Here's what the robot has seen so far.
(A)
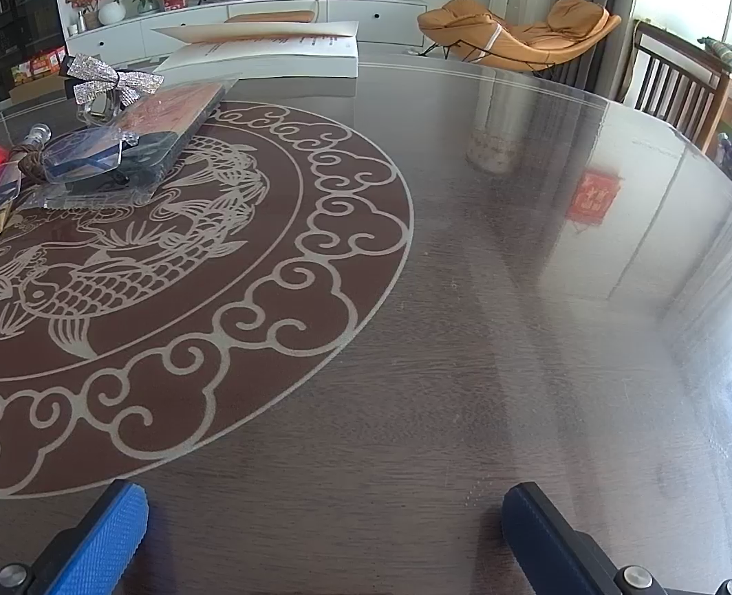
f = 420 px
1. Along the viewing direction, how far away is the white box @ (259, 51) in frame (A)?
Approx. 0.364 m
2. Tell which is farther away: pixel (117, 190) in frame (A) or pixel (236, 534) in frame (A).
Pixel (117, 190) in frame (A)
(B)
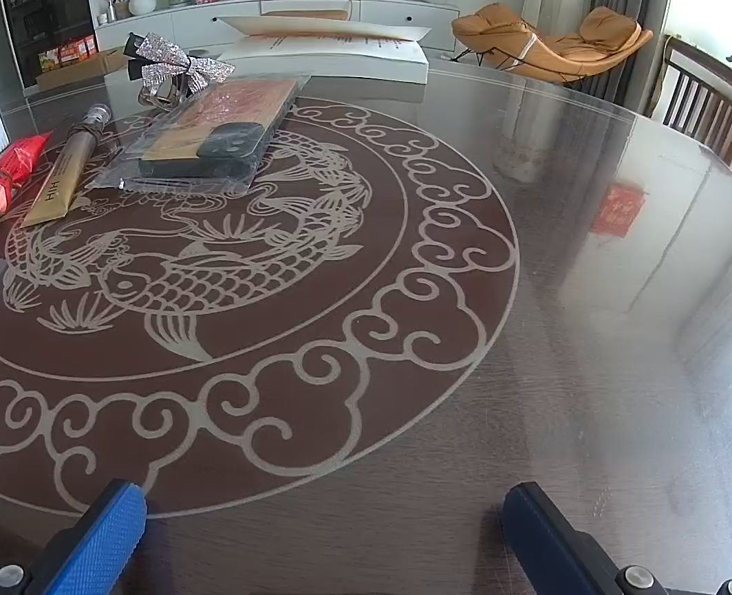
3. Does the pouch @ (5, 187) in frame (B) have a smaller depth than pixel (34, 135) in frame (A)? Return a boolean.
True
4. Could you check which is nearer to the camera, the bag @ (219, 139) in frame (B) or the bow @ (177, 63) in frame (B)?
The bag
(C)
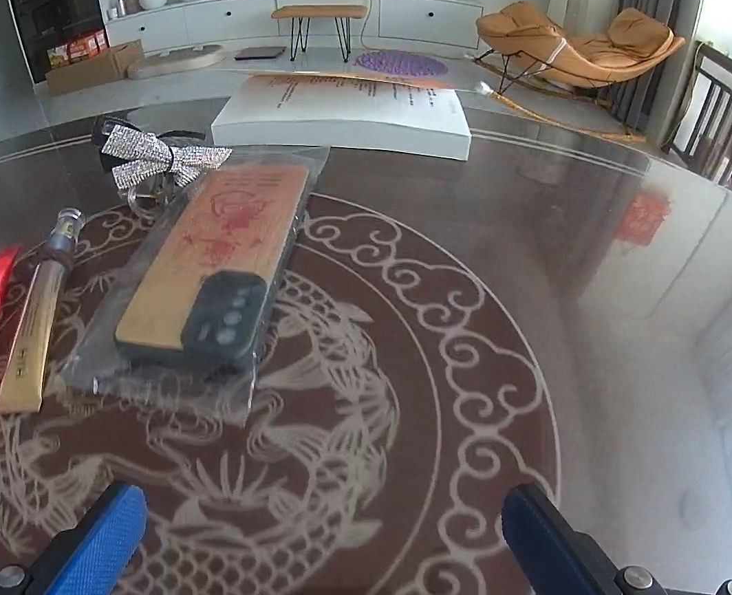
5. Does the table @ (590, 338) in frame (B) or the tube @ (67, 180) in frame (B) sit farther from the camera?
The tube
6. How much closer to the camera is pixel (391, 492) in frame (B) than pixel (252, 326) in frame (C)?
0.074 m
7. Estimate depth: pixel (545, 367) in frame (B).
Approx. 0.148 m
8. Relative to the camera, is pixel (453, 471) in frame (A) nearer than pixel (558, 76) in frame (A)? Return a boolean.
True
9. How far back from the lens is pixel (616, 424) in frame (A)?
Approx. 0.133 m
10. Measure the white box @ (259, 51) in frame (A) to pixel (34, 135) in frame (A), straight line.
Approx. 0.225 m
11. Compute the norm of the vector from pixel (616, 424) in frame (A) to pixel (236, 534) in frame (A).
Approx. 0.136 m
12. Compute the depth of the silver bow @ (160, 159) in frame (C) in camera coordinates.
Approx. 0.228 m
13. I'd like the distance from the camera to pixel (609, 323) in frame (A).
Approx. 0.170 m
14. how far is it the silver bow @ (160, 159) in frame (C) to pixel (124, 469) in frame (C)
Approx. 0.179 m
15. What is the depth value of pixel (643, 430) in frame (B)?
Approx. 0.132 m
